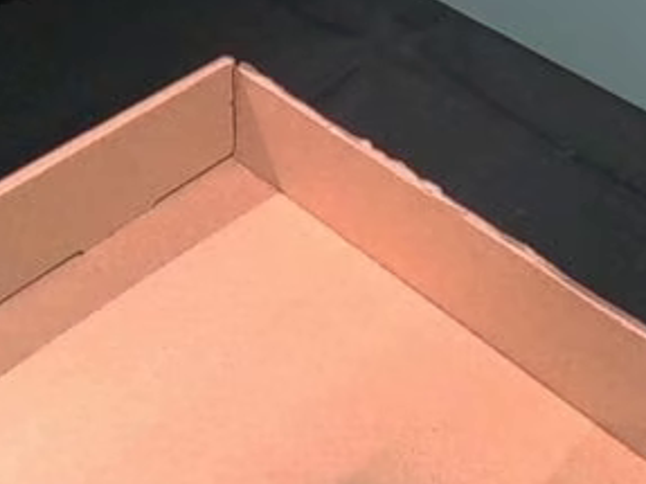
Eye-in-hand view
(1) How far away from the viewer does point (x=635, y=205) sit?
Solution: 31.3cm.
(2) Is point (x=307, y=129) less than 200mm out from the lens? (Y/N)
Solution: N.
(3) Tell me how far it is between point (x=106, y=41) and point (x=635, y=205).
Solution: 20.8cm.
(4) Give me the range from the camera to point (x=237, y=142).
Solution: 30.1cm.
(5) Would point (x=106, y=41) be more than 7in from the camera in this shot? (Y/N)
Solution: Y.
